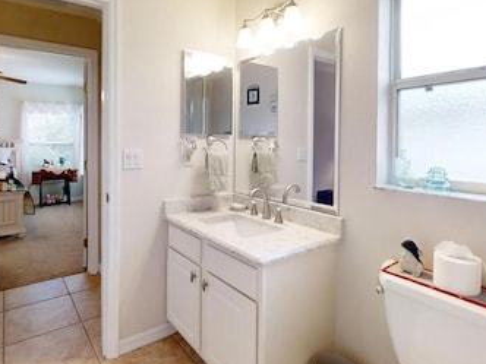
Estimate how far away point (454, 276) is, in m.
1.043
